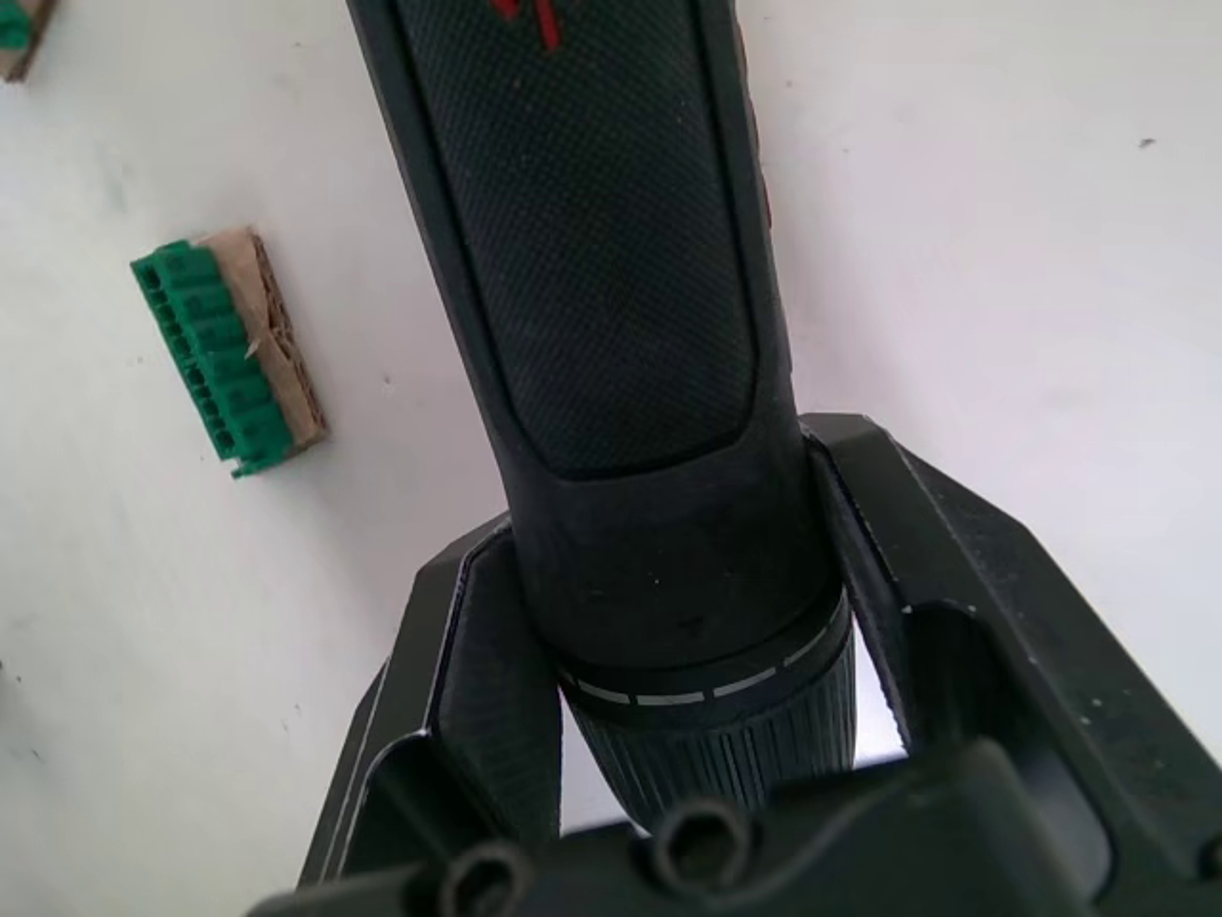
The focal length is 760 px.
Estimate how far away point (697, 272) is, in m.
0.066
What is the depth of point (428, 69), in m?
0.061
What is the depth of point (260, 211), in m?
0.136
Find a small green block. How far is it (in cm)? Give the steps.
Position in the image: (201, 325)
Edge pixels: (167, 247), (263, 468)
Apparent size = √((263 − 167)² + (468 − 247)²) = 241 px
Physical size ≈ 4.4 cm
Depth = focal length × physical size / apparent size = 760 × 4.4 / 241 = 13.9 cm
